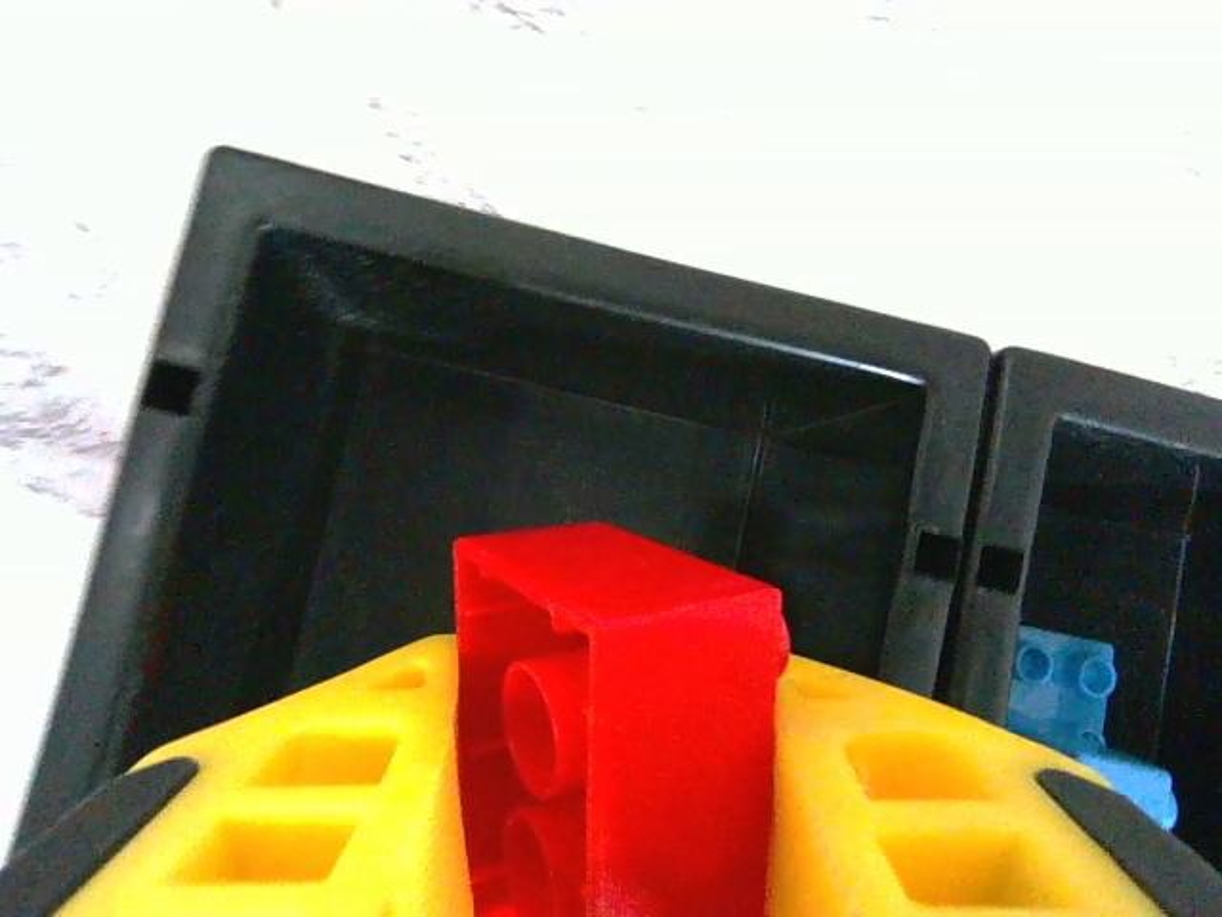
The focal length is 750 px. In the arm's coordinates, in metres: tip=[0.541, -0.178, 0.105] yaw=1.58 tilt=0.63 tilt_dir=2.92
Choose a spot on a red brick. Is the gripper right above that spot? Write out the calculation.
Red brick: at (621, 690)
Going straight down, the gripper lands at: (615, 688)
Gap right in the image ≈ -0.004 m
Gap up in the image ≈ 0.006 m
Image right, in the arm's axes = (cos(yaw), sin(yaw)) = (cos(1.58), sin(1.58)) = (-0.009, 1.000)
Image up, in the arm's axes = (-sin(yaw), cos(yaw)) = (-1.000, -0.009)
Move = gap right * image right + gap up * image up = -0.004 * (-0.009, 1.000) + 0.006 * (-1.000, -0.009) = (-0.006, -0.004) m
New position = tip + move = (0.541, -0.178) + (-0.006, -0.004) = (0.535, -0.182) m
Length of the move = sqrt((-0.006)^2 + (-0.004)^2) = 0.007 m
Lined up (within 0.02 m)? 0.007 < 0.02, so yes
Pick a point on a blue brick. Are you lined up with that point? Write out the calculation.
Blue brick: at (1062, 677)
Going straight down, the gripper lands at: (615, 688)
Gap right in the image ≈ 0.115 m
Gap up in the image ≈ -0.013 m
Image right, in the arm's axes = (cos(yaw), sin(yaw)) = (cos(1.58), sin(1.58)) = (-0.009, 1.000)
Image up, in the arm's axes = (-sin(yaw), cos(yaw)) = (-1.000, -0.009)
Move = gap right * image right + gap up * image up = 0.115 * (-0.009, 1.000) + (-0.013) * (-1.000, -0.009) = (0.012, 0.115) m
New position = tip + move = (0.541, -0.178) + (0.012, 0.115) = (0.553, -0.063) m
Length of the move = sqrt(0.012^2 + 0.115^2) = 0.116 m
Lined up (within 0.02 m)? 0.116 >= 0.02, so no
